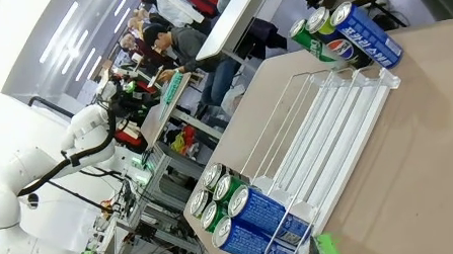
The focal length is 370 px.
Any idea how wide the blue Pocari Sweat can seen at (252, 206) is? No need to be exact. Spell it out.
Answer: Five centimetres
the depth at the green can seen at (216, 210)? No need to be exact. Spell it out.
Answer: Sixty-one centimetres
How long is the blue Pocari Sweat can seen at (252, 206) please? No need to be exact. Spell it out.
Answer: Thirteen centimetres
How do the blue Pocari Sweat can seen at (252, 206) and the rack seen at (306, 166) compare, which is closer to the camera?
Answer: The blue Pocari Sweat can
